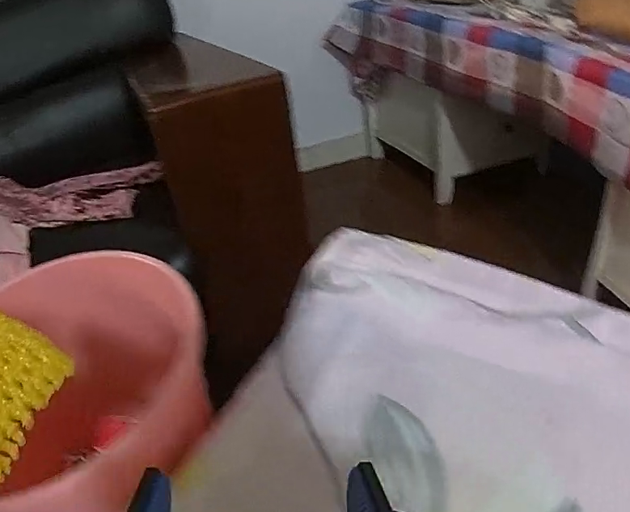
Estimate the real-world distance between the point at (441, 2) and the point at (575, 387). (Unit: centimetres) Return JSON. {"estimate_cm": 129.2}
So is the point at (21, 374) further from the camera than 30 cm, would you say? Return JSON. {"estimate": false}
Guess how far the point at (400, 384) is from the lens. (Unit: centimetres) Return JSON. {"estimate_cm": 27.3}
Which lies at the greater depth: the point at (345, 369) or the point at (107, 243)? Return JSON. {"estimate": "point at (107, 243)"}
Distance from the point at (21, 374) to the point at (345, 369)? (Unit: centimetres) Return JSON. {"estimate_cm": 19.3}
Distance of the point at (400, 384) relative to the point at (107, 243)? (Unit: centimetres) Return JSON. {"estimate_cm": 53.8}
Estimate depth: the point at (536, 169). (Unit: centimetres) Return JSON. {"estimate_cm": 148.7}
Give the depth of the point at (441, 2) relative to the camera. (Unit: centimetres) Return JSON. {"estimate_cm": 124.9}
